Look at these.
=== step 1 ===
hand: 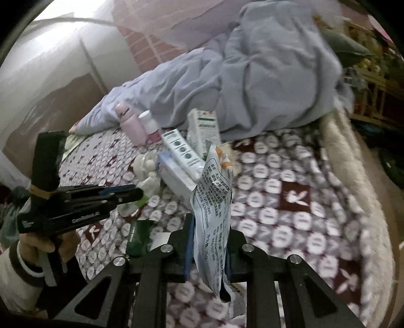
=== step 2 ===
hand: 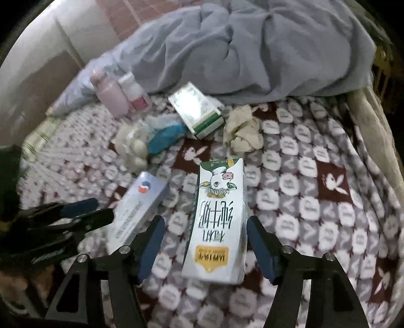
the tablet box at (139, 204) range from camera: 189 millimeters
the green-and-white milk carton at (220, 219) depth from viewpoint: 125 millimeters
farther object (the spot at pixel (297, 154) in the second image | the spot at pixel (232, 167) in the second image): The spot at pixel (297, 154) in the second image
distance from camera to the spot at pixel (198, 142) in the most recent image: 233 millimeters
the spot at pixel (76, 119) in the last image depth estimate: 545 millimeters
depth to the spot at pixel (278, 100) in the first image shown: 219 millimeters
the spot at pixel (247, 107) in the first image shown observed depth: 277 millimeters
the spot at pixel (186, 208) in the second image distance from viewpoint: 186 millimeters
